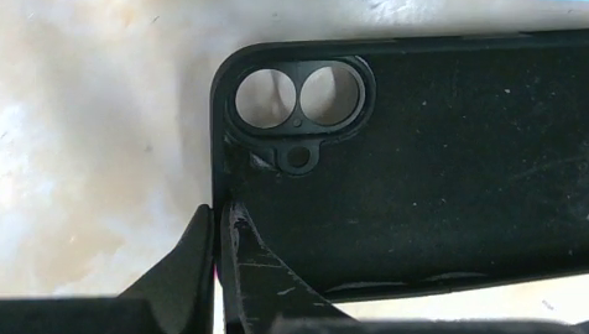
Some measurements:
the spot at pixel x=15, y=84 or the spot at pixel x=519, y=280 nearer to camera the spot at pixel x=15, y=84
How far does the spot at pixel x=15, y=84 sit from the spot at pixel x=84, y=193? 37 mm
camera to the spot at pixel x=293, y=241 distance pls 166 mm
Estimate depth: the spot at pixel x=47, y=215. 155 mm
